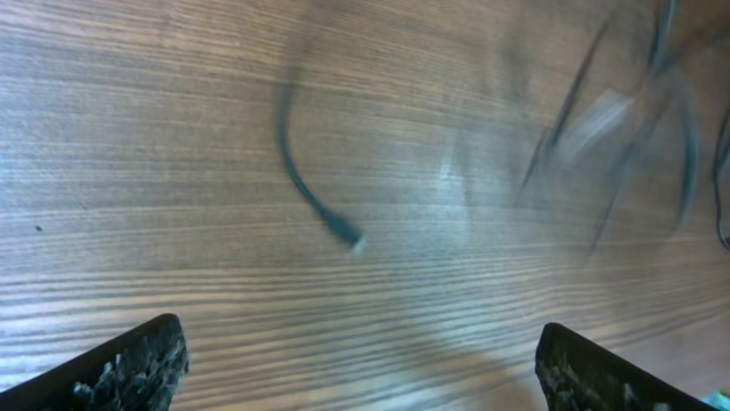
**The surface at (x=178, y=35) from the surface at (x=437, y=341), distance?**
about 11.8in

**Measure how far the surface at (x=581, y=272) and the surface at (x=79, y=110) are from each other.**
about 18.4in

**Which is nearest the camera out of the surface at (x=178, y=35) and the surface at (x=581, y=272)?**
the surface at (x=178, y=35)

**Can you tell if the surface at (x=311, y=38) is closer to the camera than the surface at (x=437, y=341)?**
yes

